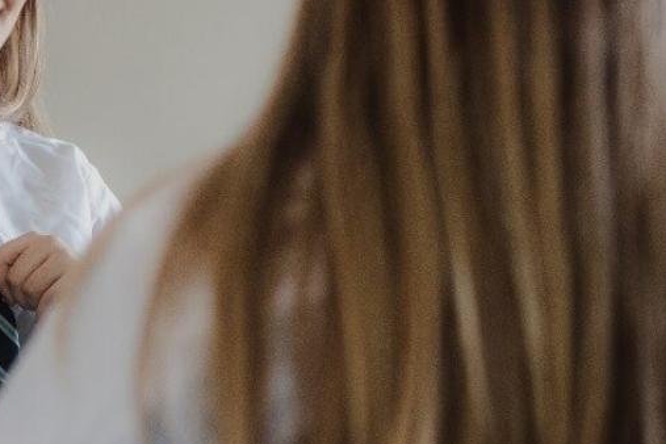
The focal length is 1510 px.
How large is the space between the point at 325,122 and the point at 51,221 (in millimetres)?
671

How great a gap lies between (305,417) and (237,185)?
101mm

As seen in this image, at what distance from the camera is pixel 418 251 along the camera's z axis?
0.61 metres

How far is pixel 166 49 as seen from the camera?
1.28 metres

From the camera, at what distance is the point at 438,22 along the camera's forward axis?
2.05 ft

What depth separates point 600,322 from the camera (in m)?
0.62

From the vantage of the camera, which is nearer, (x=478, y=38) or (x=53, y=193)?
(x=478, y=38)

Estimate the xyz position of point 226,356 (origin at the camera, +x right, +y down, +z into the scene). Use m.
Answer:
(-0.04, 0.05, 0.61)

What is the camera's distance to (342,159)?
62cm

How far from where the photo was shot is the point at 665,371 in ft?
2.07

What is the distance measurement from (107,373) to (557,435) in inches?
7.5

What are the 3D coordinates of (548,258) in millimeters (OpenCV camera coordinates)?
(88, 15, 615)

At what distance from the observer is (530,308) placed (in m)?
0.61

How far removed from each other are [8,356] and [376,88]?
0.68 meters

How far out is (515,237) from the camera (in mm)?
615

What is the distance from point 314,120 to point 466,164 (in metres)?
0.07

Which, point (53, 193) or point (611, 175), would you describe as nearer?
point (611, 175)

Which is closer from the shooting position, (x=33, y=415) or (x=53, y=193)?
(x=33, y=415)

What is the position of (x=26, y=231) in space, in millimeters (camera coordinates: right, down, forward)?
(-253, 8, 1255)

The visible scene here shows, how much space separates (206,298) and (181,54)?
0.69 meters

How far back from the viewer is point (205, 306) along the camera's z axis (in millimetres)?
625
